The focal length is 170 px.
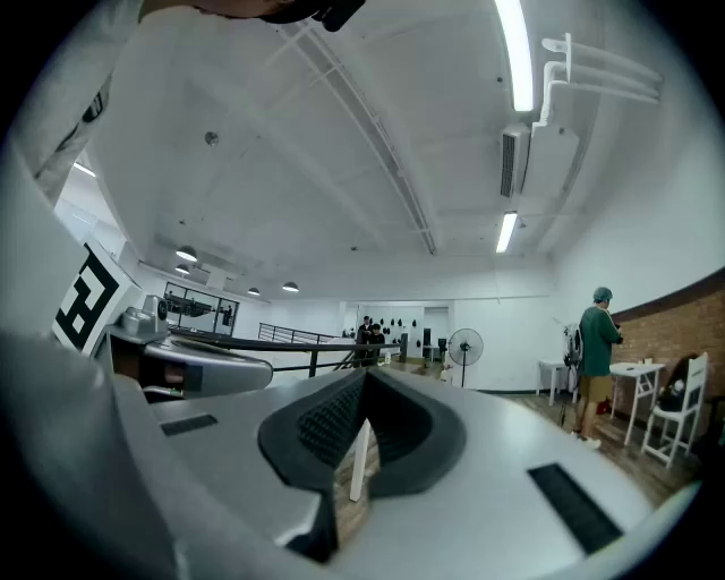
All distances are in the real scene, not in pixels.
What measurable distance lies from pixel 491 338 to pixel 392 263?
3.061m

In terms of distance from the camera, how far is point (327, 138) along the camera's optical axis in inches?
71.93

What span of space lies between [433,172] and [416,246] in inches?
89.58

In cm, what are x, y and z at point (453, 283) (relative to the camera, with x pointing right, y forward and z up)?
(204.2, 378.2, 3.0)

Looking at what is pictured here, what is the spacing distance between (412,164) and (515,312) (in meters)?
3.456

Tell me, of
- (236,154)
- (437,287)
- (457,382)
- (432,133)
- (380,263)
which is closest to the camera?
(432,133)

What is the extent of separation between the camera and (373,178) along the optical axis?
245.1cm

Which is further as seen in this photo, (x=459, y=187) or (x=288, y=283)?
(x=288, y=283)

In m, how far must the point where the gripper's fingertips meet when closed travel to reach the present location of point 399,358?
4.148

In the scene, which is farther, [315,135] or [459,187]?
[459,187]

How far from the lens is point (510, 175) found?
1231 millimetres

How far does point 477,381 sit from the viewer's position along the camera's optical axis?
113.91 inches

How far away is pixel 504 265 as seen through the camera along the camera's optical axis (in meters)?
3.231

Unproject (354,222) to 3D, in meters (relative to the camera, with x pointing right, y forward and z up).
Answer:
(-0.288, 3.544, 1.349)

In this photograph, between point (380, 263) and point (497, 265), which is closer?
point (497, 265)

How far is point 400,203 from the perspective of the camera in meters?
2.911

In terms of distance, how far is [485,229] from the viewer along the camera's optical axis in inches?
116.72

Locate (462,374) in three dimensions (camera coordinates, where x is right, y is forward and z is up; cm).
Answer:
(194.2, 297.6, -182.3)

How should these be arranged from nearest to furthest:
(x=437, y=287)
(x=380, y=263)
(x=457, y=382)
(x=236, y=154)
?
(x=236, y=154)
(x=457, y=382)
(x=437, y=287)
(x=380, y=263)

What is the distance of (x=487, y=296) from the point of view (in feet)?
10.851

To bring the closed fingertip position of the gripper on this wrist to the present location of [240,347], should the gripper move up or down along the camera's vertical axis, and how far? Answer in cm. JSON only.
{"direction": "down", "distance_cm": 39.1}

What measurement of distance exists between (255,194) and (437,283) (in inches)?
174.52

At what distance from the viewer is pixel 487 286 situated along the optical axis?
10.999 ft

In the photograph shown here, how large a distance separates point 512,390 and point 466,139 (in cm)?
430.2

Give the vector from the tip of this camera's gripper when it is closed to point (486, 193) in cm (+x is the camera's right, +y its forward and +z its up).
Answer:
(186.6, 204.5, 148.9)

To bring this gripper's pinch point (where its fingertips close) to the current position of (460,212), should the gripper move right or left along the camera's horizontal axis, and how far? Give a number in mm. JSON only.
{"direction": "right", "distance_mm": 1687}

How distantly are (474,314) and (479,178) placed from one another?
8.906ft
